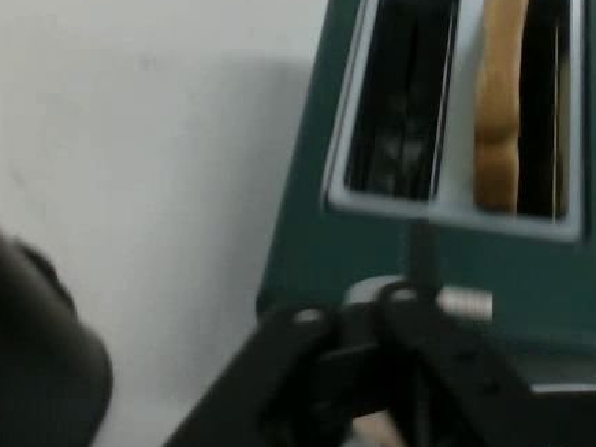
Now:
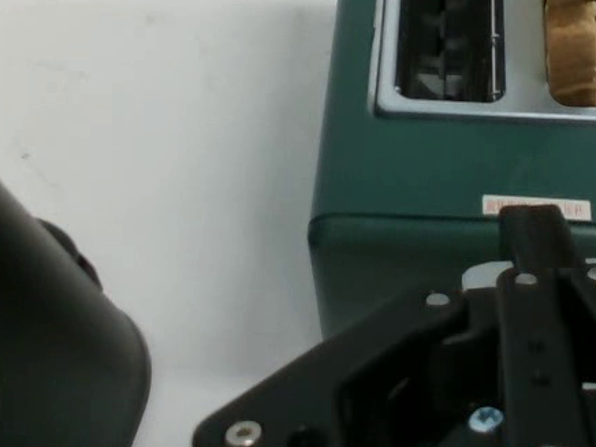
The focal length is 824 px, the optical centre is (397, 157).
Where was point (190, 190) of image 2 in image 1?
[165, 226]
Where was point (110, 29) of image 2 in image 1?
[107, 67]
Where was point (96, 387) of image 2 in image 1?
[63, 406]
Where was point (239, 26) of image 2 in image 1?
[227, 75]
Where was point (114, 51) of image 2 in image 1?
[109, 88]
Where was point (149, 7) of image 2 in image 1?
[146, 49]
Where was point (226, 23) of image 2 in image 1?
[214, 72]
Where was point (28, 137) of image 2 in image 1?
[23, 162]
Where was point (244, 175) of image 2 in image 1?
[215, 217]
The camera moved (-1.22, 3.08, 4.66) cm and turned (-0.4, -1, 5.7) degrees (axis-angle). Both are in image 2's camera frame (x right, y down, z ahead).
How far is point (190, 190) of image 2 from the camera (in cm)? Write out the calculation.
Same point in image 1: (165, 226)
Lens distortion: small
Without the rotation = (165, 226) rotated by (0.4, 1, -5.7) degrees = (188, 242)
Shift in y = 242 - 190 = 52 px
Pixels from centre = 242 - 157 = 85 px
Depth = (focal length × move down - pixels from centre × move ahead) / shift = (824 × 3.08 - 85 × 4.66) / 52 = (2537.92 - 396.1) / 52 = 2141.82 / 52 = 41.2 cm
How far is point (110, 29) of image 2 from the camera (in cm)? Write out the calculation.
Same point in image 1: (107, 67)
Lens distortion: small
Without the rotation = (107, 67) rotated by (0.4, 1, -5.7) degrees = (115, 90)
Shift in y = 90 - 29 = 61 px
Pixels from centre = 90 - 157 = -67 px
Depth = (focal length × move down - pixels from centre × move ahead) / shift = (824 × 3.08 - (-67) × 4.66) / 61 = (2537.92 - (-312.22)) / 61 = 2850.14 / 61 = 46.7 cm
